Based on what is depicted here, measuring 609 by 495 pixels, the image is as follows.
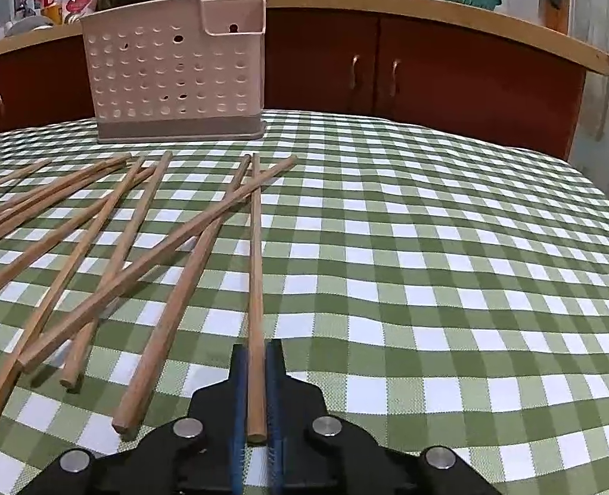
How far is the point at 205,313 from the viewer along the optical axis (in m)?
0.149

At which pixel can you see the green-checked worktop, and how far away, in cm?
(460, 282), 17.9 cm

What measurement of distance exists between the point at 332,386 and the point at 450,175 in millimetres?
246

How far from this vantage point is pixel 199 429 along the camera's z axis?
7.3cm

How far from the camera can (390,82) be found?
595mm

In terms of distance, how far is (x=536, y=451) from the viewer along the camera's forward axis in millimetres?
99

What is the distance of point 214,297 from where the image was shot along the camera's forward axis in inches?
6.21

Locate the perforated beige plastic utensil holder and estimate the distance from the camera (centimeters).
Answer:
[180, 79], 30.8 centimeters

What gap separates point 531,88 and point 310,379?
61.5 cm

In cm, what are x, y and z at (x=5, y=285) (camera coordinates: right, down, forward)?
(-15.9, 1.9, 14.7)

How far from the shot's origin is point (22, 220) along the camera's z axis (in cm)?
20.2

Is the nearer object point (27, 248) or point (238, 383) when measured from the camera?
point (238, 383)

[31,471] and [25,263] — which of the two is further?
[25,263]

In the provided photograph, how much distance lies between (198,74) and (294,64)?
40.1cm

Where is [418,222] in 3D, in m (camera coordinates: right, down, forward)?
(0.073, -0.017, 0.227)

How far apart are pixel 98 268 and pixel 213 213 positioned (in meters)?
0.072

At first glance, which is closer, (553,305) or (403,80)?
(553,305)

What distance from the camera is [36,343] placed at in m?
0.105

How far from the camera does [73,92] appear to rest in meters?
0.754
